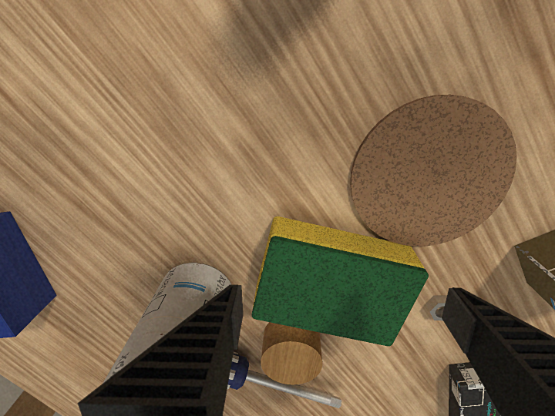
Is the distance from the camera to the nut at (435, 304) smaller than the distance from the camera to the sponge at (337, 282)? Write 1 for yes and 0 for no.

0

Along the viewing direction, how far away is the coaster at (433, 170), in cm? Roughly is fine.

About 19cm.

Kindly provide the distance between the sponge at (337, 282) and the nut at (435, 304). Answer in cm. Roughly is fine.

Around 9cm, point to point.

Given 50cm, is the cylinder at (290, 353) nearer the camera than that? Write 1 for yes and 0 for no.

1

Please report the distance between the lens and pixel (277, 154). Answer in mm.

I'd estimate 194mm.

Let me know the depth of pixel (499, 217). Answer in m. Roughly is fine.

About 0.20m.

